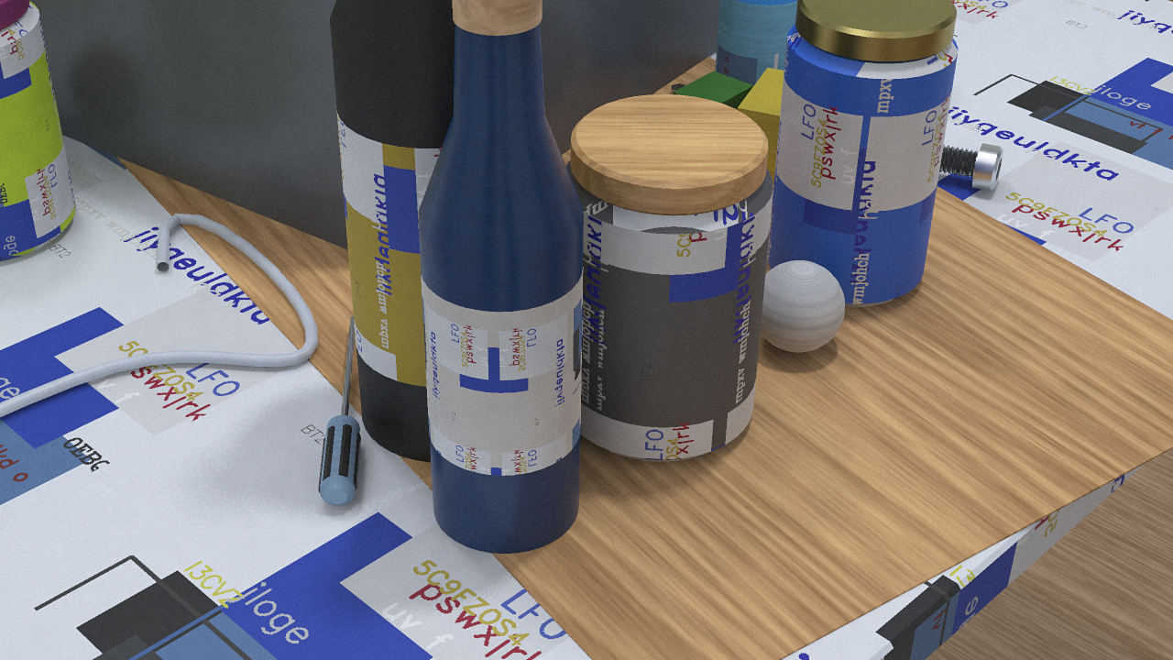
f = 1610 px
Q: Which lies at the greater depth: the bottle at x=502, y=295 or the screwdriver at x=342, y=445?
A: the screwdriver
Q: depth of the surface at x=815, y=60
Use centimetres. A rough figure will do.
A: 72 cm
Q: How far from the camera would you say the surface at x=781, y=188 is in centimetres? A rough figure will do.
A: 77 cm
